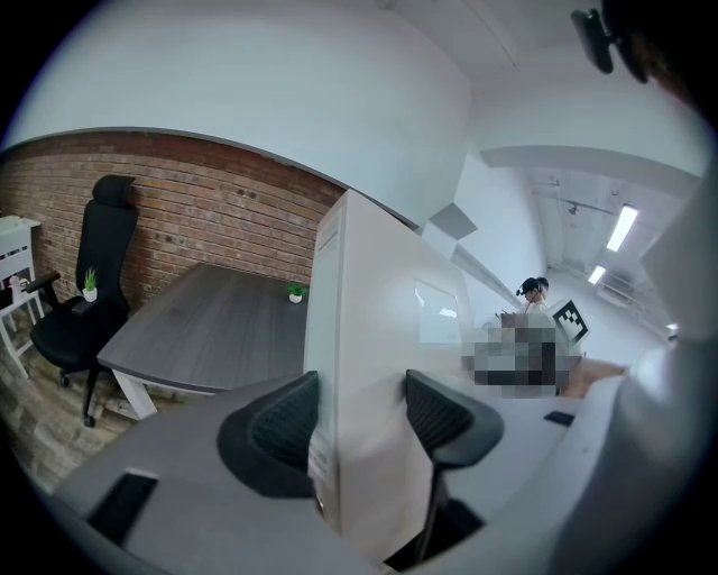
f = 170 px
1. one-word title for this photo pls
Office
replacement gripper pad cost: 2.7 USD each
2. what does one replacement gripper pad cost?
One replacement gripper pad costs 2.7 USD.
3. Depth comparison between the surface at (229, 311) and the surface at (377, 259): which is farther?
surface at (229, 311)
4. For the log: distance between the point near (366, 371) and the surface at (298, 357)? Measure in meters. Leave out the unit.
0.480
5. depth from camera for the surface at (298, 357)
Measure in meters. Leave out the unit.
0.491
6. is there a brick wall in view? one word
Yes
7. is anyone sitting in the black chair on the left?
No, the chair is empty.
